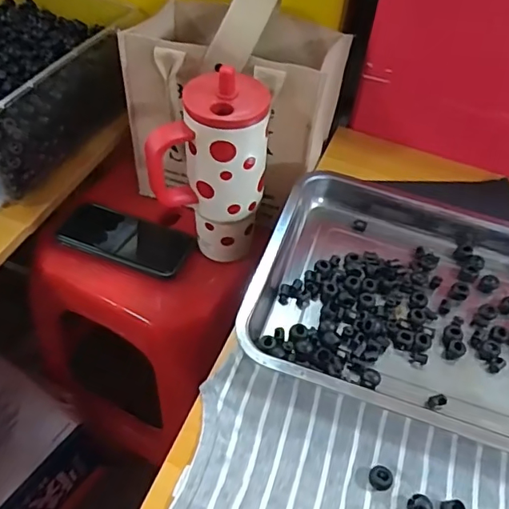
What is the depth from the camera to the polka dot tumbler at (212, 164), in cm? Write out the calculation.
Opposite edges: (227, 65), (213, 260)
True size parallel to the image plane ≈ 21.3 cm
Size in the image = √((227 − 213)² + (260 − 65)²) = 196 px
Focal length ≈ 500 px
Distance from the camera = focal length × true size / size in the image = 500 × 21.3 / 196 = 54.3 cm
